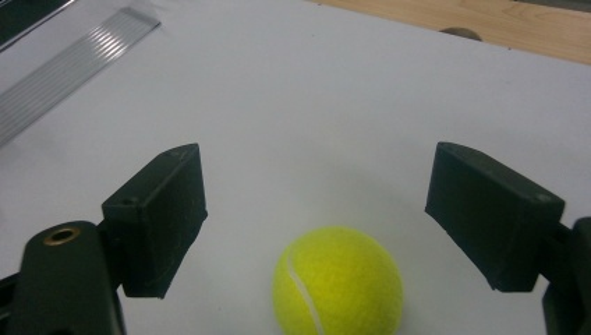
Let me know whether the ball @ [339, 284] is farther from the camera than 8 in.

no

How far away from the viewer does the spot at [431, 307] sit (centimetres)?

approximately 17.4 cm

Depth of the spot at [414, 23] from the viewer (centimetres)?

approximately 35.2 cm

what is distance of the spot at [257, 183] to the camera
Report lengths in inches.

approximately 9.5 in

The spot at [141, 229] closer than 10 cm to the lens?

yes

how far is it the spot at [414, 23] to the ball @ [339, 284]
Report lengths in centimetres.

approximately 33.3 cm

